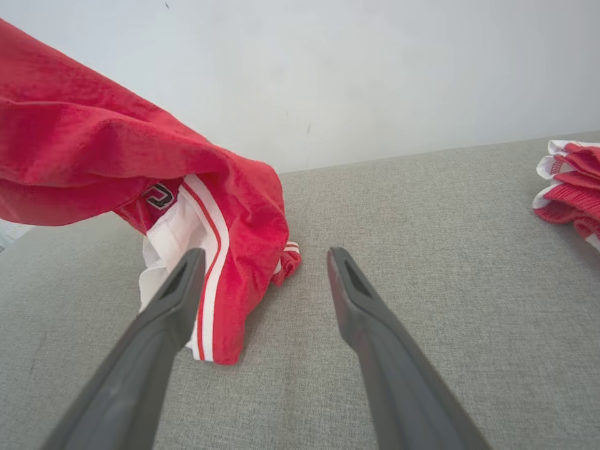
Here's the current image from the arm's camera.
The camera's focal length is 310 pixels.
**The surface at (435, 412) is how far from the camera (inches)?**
2.4

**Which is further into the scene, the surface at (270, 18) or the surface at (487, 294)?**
surface at (270, 18)

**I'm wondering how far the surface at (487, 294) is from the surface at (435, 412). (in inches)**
6.5

